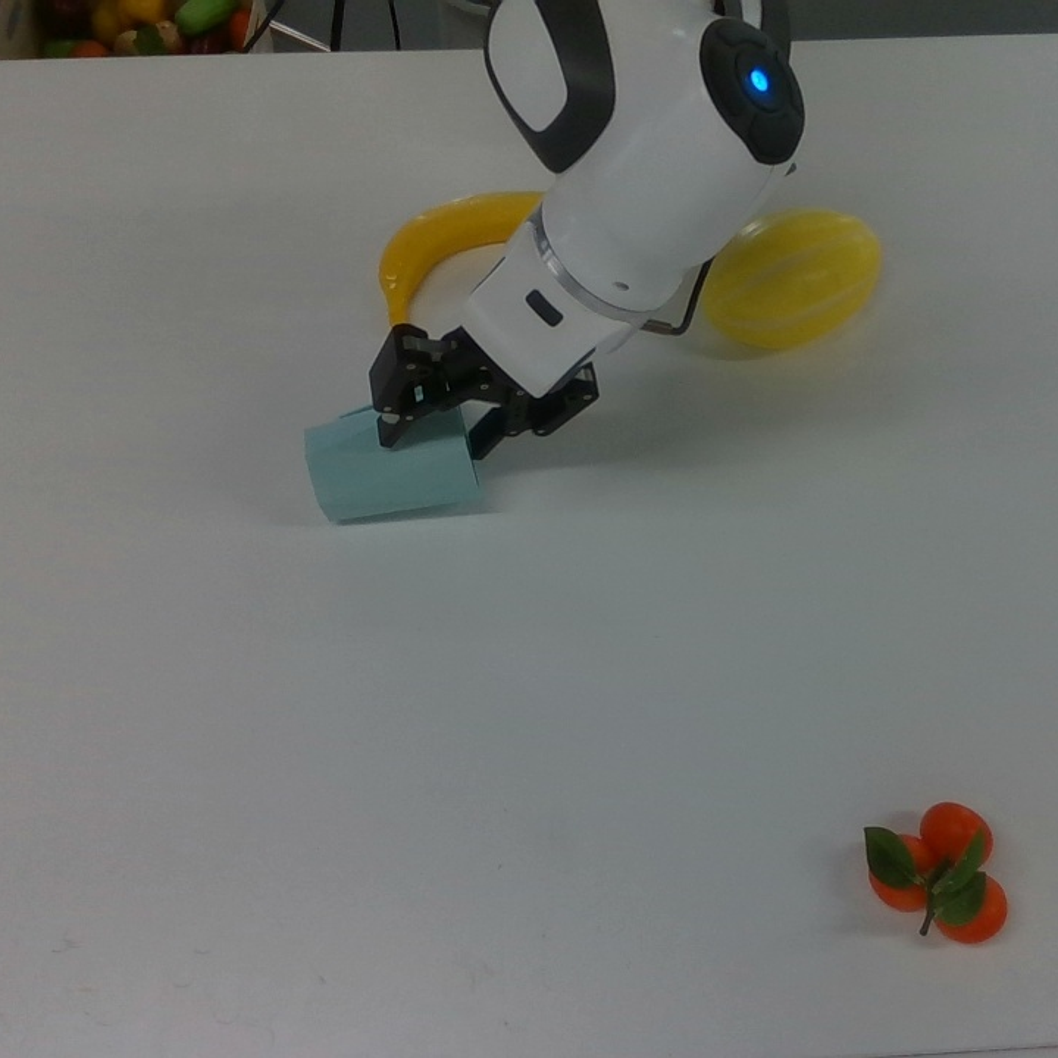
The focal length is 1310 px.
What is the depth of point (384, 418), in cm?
83.2
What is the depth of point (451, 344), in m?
0.780
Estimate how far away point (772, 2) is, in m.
0.718
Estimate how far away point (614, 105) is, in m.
0.635
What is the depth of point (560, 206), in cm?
67.9
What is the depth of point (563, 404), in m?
0.844
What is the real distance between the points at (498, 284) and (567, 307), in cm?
3.8
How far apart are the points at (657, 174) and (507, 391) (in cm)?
22.6
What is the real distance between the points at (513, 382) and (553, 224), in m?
0.111
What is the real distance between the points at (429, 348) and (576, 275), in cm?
12.7
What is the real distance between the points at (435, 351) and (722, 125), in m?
0.244
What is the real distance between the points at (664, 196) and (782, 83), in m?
0.079
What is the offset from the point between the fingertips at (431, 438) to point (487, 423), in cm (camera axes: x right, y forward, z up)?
3.7, 0.6, 1.0
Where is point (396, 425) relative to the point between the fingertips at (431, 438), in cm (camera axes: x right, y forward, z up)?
-1.6, -4.3, 0.5
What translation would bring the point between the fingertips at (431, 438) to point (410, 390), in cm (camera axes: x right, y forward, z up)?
-0.5, -5.5, 2.7
